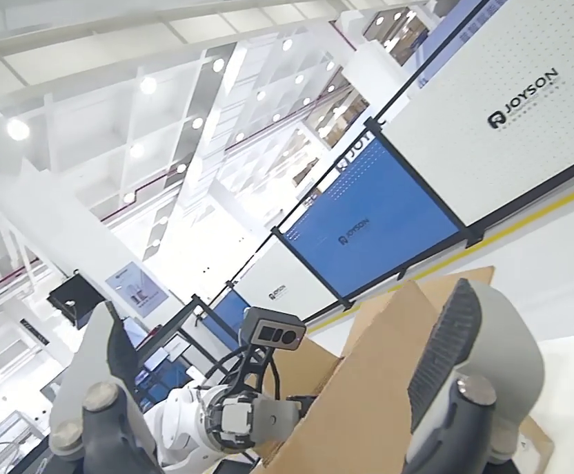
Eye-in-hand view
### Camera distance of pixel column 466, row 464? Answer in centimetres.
In camera coordinates, pixel column 466, row 464 has a depth of 5.8 cm.

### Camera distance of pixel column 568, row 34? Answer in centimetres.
In camera coordinates, pixel column 568, row 34 has a depth of 162.6 cm.

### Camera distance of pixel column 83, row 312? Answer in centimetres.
In camera coordinates, pixel column 83, row 312 has a depth of 344.8 cm.

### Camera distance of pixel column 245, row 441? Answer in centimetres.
In camera coordinates, pixel column 245, row 441 has a depth of 29.7 cm.

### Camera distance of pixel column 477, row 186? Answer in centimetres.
In camera coordinates, pixel column 477, row 186 has a depth of 228.2 cm.

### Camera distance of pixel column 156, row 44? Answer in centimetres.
In camera coordinates, pixel column 156, row 44 has a depth of 456.5 cm.

